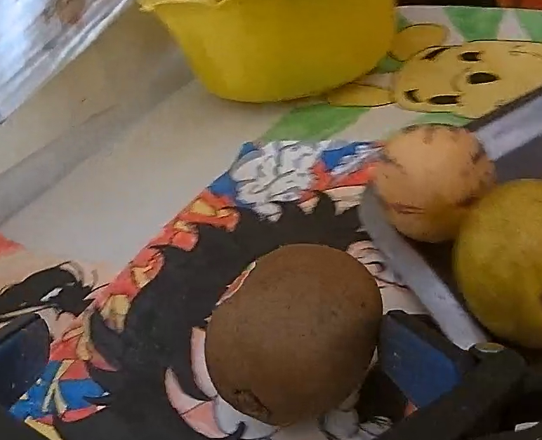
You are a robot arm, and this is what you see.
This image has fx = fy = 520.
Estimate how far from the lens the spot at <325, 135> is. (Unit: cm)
33.2 cm
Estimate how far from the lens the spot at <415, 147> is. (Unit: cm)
20.4 cm
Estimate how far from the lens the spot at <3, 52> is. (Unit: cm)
30.8 cm
